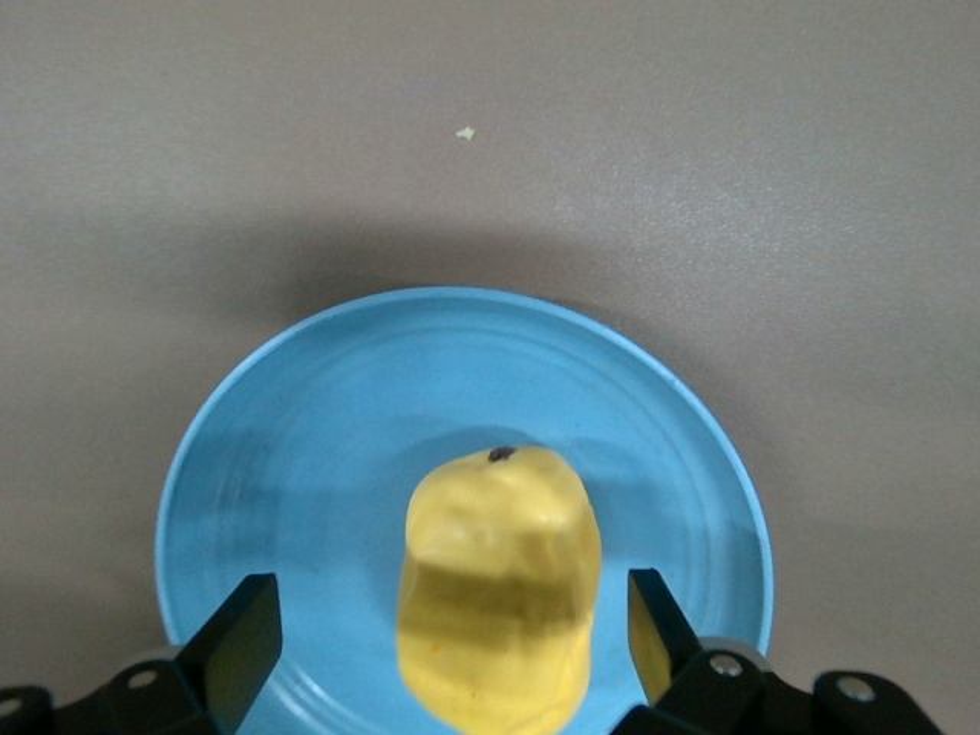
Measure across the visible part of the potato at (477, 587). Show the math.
True size ≈ 5.4 cm
Endpoints: (401, 579), (596, 600)
Size in the image = sqrt((596 - 401)^2 + (600 - 579)^2) = 196 px
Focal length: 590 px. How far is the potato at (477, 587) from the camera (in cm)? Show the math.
Depth = focal length * true size / size in the image = 590 * 5.4 / 196 = 16.3 cm
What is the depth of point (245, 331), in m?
0.199
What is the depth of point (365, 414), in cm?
19.2
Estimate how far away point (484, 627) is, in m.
0.155
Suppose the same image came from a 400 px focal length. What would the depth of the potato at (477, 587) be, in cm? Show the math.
Depth = focal length * true size / size in the image = 400 * 5.4 / 196 = 11.0 cm
